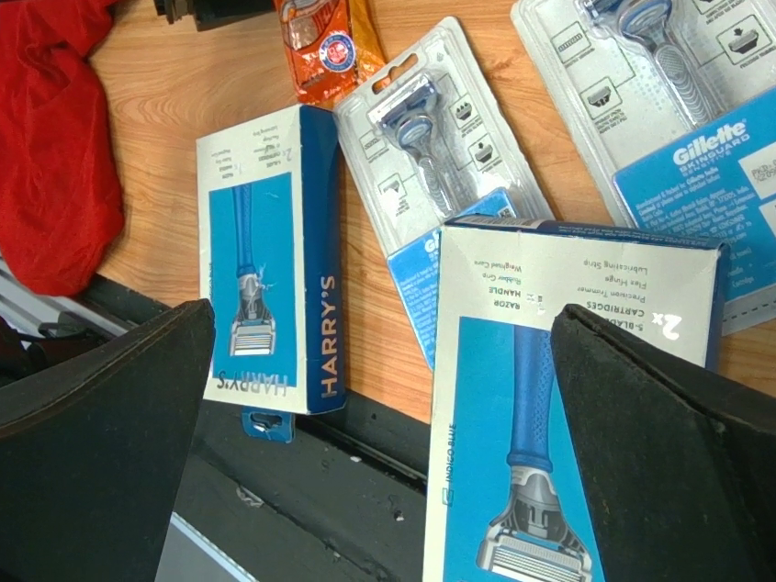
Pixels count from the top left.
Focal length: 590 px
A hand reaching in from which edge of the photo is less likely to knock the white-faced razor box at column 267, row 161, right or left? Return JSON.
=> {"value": "right"}
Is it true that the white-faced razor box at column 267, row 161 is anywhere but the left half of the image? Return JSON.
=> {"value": "no"}
